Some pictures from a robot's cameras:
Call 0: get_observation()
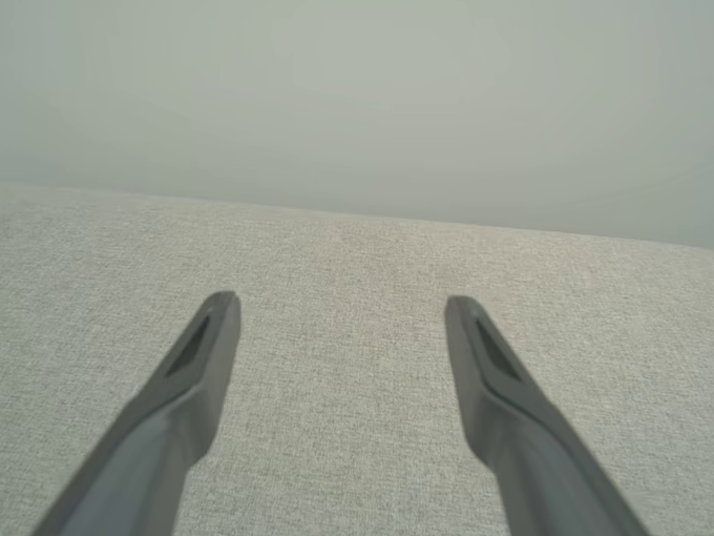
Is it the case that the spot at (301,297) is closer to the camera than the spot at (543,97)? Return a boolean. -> True
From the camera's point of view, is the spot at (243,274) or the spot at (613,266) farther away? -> My answer is the spot at (613,266).
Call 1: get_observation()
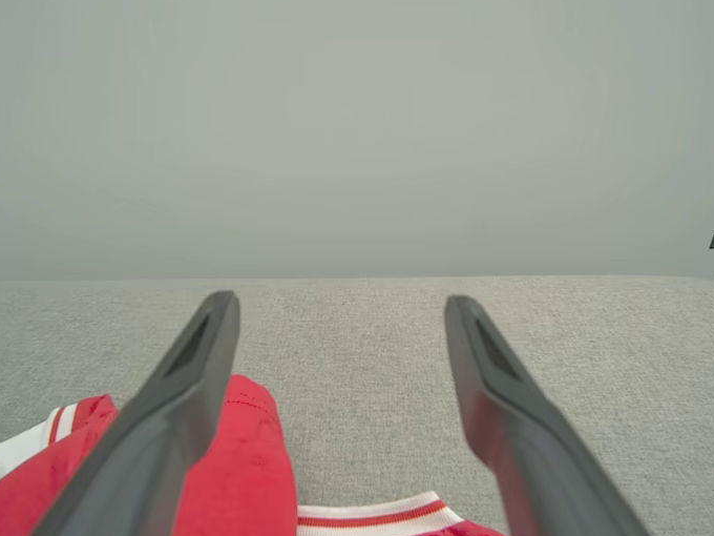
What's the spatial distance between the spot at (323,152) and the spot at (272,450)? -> It's about 43.7 cm.
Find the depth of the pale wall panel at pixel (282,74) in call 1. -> It's roughly 56.3 cm from the lens.
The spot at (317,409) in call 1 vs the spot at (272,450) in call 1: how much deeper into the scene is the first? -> Something like 6.2 cm.
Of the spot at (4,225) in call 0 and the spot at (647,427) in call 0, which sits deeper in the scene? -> The more distant is the spot at (4,225) in call 0.
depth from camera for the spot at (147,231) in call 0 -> The spot at (147,231) in call 0 sits about 40.6 cm away.
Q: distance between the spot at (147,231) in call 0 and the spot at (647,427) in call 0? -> It's about 36.6 cm.
